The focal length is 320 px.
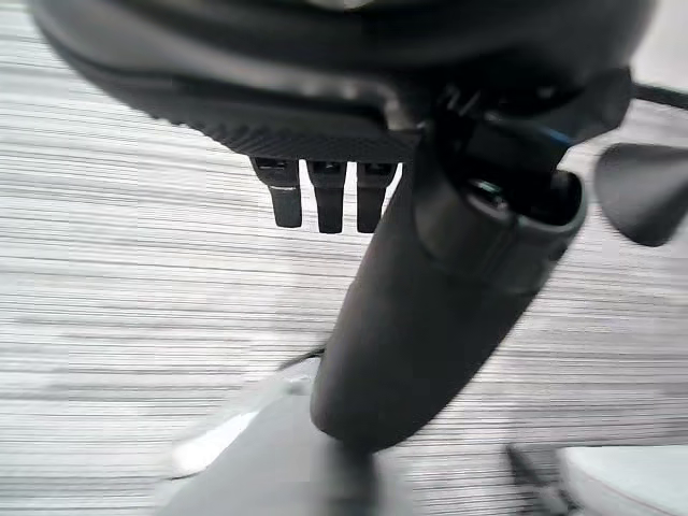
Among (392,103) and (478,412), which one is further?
(478,412)

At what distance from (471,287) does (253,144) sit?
0.055 m

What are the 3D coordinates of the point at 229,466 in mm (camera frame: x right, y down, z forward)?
(-58, 88, 147)

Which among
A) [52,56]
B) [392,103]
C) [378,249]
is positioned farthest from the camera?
[52,56]

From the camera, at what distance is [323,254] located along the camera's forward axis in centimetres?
53.9

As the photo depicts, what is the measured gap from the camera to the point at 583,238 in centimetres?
62.6

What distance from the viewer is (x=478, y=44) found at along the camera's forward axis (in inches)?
1.78

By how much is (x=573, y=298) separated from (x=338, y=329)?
65.3cm

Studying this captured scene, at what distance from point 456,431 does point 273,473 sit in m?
0.496

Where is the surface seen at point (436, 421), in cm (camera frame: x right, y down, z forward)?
(12.9, 25.2, 54.3)

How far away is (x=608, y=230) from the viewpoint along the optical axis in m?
0.641

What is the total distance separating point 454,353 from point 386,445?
0.071 m

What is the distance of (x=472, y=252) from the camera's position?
0.060 metres

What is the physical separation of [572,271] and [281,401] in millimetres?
603

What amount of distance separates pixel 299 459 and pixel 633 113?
2.940 ft

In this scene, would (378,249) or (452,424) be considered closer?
(378,249)

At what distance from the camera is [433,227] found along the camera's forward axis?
61 millimetres

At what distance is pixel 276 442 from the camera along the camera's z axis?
15.6 cm

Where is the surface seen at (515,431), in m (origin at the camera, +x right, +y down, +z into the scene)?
(0.268, 0.277, 0.562)

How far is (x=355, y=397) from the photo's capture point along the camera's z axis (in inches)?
4.00

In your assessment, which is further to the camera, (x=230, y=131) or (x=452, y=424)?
(x=452, y=424)

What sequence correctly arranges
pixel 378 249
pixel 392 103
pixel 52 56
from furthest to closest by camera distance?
pixel 52 56
pixel 378 249
pixel 392 103

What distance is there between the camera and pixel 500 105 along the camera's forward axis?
53 mm
